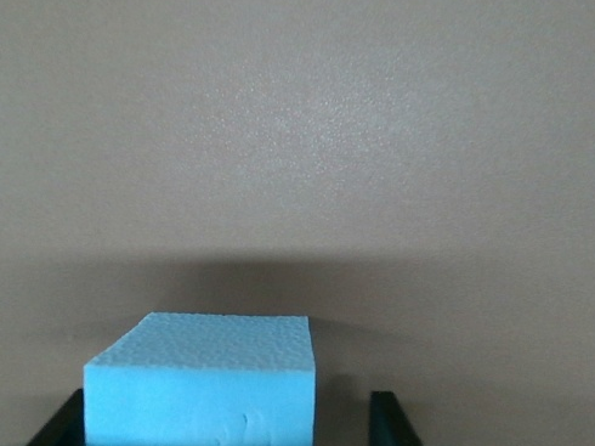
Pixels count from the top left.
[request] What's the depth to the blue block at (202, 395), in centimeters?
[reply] 11.1 cm
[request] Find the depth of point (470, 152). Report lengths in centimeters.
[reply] 15.5 cm
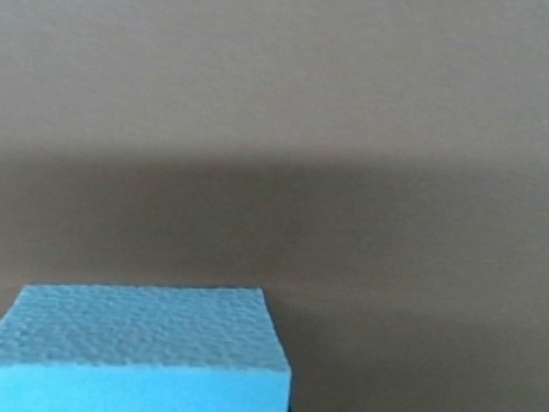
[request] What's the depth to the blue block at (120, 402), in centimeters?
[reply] 12.0 cm
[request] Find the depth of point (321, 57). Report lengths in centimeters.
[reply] 16.4 cm
